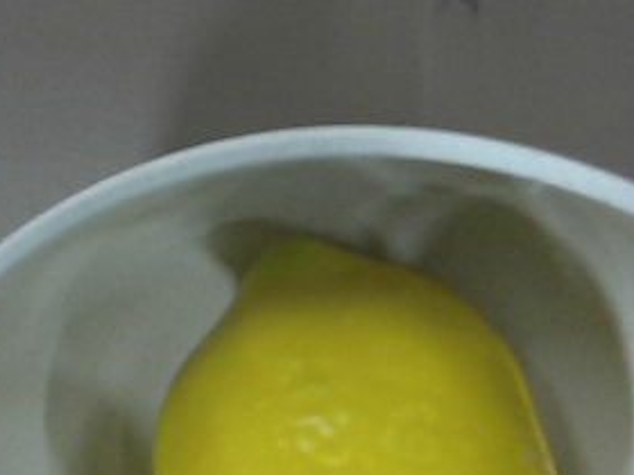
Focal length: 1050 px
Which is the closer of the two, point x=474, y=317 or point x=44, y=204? point x=474, y=317
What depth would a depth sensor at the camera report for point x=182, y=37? About 19.2 cm from the camera.
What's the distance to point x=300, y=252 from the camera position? 17.8 cm or so.
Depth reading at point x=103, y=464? About 19.0 cm from the camera.
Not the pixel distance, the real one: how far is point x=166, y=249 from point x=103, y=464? Looks like 4.2 cm.
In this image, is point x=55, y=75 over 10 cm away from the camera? yes
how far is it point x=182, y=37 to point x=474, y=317 They're about 7.4 cm apart.
